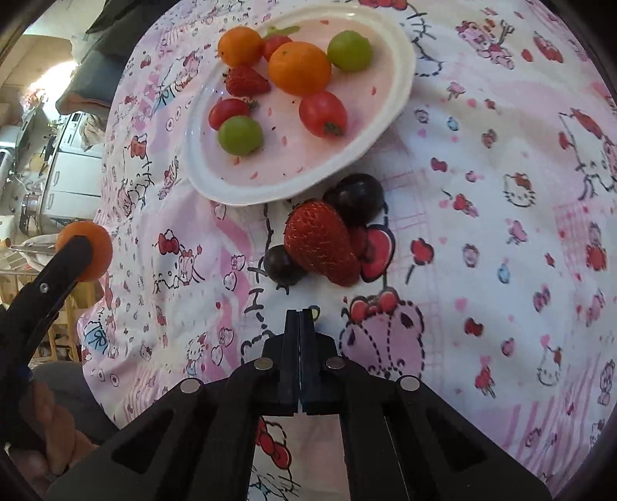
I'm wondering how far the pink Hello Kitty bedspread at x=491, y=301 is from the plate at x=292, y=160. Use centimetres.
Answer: 14.1 centimetres
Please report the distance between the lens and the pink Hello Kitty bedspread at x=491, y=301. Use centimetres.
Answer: 7.8 centimetres
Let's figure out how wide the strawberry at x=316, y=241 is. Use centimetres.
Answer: 2.9 centimetres
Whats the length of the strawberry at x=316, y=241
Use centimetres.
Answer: 4.2 centimetres
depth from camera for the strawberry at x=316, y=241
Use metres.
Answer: 0.106 metres
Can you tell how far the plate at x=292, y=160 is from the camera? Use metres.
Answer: 0.149 metres
